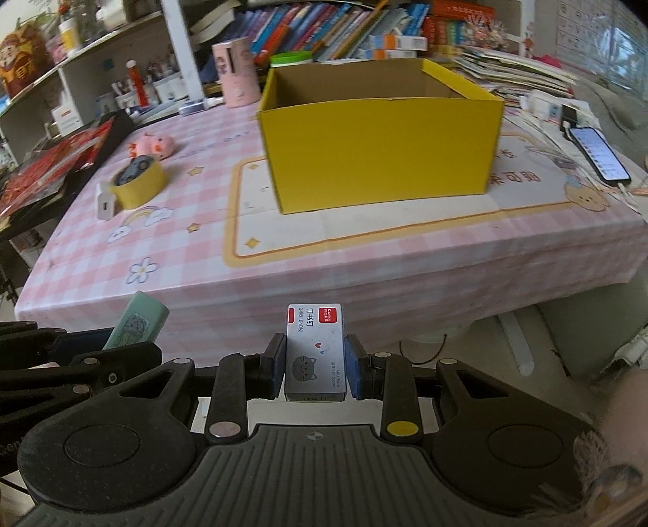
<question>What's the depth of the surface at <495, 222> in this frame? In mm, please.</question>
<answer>282</answer>
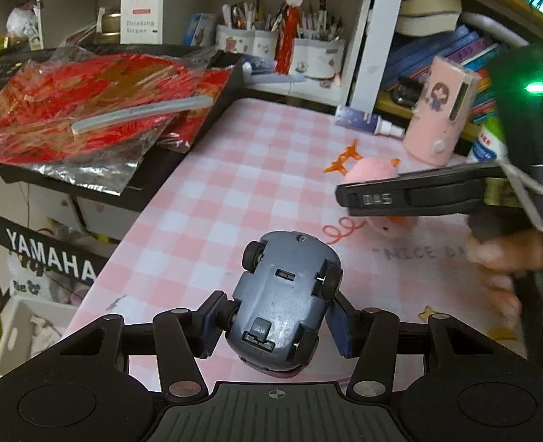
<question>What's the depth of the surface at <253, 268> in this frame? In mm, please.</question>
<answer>130</answer>
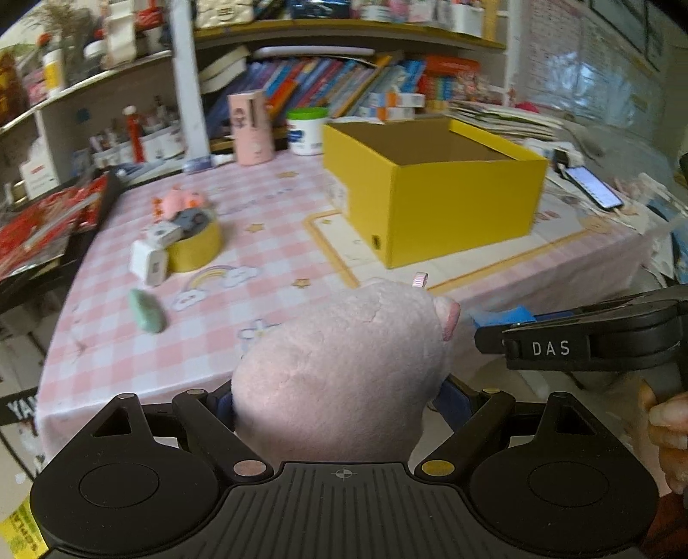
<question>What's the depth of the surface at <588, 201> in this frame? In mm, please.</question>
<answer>518</answer>
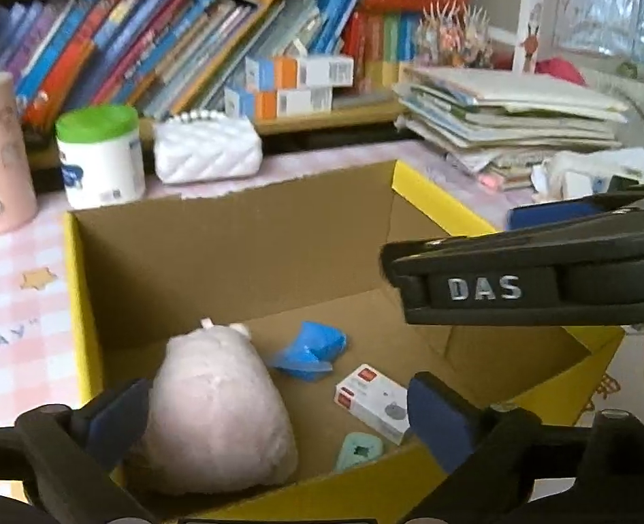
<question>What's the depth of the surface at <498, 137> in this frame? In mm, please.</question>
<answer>587</answer>
